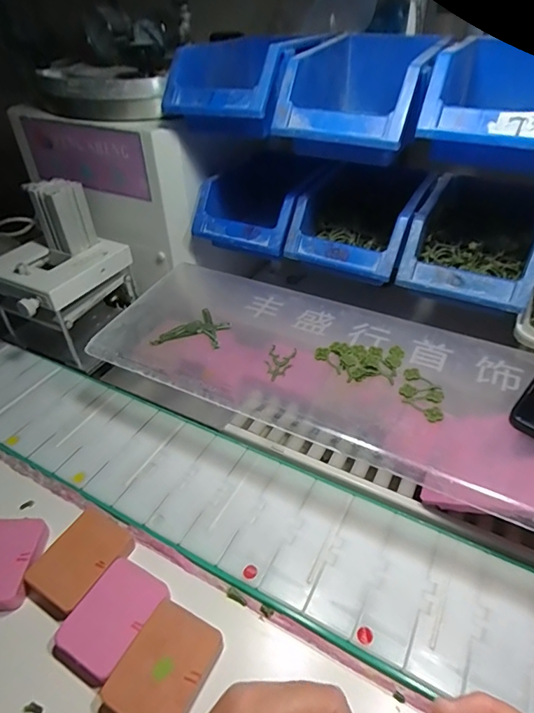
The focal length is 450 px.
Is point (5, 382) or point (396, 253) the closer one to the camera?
point (396, 253)

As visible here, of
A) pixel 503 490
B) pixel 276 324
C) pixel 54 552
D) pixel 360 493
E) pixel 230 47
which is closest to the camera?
pixel 503 490

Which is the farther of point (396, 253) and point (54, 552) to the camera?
point (396, 253)

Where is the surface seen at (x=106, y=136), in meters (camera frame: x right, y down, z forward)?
(-0.188, -0.256, 0.524)

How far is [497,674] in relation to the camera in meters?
0.31

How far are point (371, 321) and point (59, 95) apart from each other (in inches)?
17.69

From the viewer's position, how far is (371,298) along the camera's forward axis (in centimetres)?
68.0

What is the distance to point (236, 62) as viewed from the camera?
53.0 cm

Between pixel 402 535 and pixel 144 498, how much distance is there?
0.23 meters

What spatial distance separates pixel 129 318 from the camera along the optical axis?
1.569 ft

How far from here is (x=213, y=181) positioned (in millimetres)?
547

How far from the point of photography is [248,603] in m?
0.35

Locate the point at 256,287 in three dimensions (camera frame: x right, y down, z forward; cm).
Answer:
(-1.2, -7.7, 49.9)

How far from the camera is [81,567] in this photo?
356 millimetres

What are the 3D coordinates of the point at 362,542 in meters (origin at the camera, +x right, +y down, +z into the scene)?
(0.080, 0.155, 0.376)

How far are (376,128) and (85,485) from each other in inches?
16.42

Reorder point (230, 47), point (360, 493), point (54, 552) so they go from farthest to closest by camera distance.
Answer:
point (230, 47) > point (360, 493) > point (54, 552)

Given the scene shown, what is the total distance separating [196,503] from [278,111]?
37.0cm

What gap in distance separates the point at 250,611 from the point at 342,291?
1.542 ft

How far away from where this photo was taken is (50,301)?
491 millimetres

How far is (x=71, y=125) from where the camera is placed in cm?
53.5

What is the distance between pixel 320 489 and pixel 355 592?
0.306 feet

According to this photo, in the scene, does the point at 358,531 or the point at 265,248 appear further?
the point at 265,248
